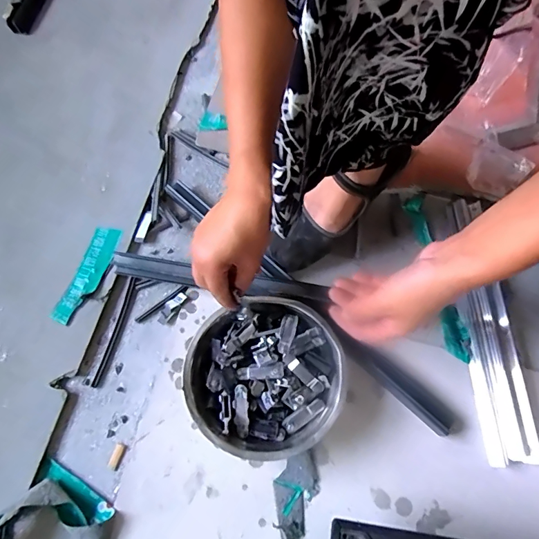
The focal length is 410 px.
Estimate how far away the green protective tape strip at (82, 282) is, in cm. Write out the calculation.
Edges: (112, 228), (61, 324)
Physical span ≈ 15.0 cm
Apparent span = √((112 - 61)² + (324 - 228)²) = 109 px
Distance = focal length · physical span / apparent span = 410 · 15.0 / 109 = 56.4 cm
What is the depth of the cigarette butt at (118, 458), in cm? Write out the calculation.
Edges: (123, 443), (110, 469)
Physical span ≈ 3.5 cm
Apparent span = √((123 - 110)² + (469 - 443)²) = 29 px
Distance = focal length · physical span / apparent span = 410 · 3.5 / 29 = 49.5 cm
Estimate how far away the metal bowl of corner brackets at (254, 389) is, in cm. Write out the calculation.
Edges: (264, 297), (264, 462)
Physical span ≈ 19.8 cm
Apparent span = 462 - 297 = 165 px
Distance = focal length · physical span / apparent span = 410 · 19.8 / 165 = 49.2 cm
